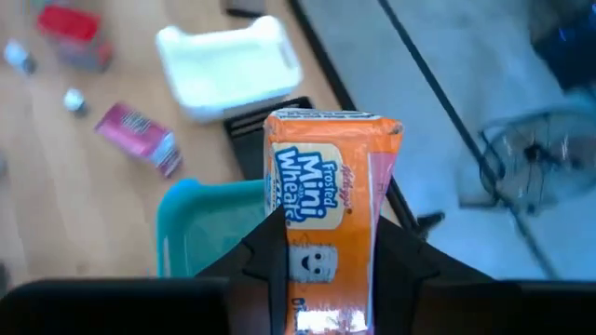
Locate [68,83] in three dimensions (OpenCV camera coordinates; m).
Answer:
(-0.352, -0.129, 0.464)

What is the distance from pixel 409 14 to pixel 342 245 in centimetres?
230.5

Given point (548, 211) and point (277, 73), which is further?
point (548, 211)

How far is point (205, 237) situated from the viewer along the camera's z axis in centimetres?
44.2

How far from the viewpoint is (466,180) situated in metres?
1.663

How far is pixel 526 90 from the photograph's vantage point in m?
2.059

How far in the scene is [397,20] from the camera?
6.397 feet

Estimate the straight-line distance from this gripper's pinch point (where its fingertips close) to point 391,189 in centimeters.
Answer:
46.1

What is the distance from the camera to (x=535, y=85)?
6.907ft

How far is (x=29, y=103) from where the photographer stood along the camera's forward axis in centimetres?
43.9

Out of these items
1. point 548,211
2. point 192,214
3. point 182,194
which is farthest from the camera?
point 548,211

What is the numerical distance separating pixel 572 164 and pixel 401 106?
0.882 m

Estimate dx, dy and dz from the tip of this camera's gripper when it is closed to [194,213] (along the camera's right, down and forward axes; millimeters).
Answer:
(-160, 50, 334)

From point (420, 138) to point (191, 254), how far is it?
1.523 m

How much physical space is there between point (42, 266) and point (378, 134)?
0.478 metres

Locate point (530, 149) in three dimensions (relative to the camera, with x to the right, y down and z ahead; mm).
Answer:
(1193, -88, 1525)

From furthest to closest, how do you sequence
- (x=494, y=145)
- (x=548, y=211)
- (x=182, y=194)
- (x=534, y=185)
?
(x=548, y=211)
(x=494, y=145)
(x=534, y=185)
(x=182, y=194)

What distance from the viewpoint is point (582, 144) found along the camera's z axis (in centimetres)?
155.4

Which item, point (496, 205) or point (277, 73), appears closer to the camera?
point (277, 73)

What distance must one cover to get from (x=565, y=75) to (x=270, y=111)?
2611 millimetres

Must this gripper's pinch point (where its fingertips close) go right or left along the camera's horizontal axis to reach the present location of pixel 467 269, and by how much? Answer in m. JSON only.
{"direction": "right", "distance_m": 0.025}

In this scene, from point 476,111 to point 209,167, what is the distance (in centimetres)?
189.6

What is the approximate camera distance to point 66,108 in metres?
0.451

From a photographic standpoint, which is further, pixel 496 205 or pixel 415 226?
pixel 496 205

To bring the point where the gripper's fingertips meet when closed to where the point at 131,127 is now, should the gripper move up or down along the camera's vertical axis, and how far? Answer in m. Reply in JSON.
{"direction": "up", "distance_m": 0.064}

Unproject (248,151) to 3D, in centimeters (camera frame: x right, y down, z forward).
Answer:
(-8.0, -2.6, 50.4)

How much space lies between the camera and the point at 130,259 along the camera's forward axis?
411mm
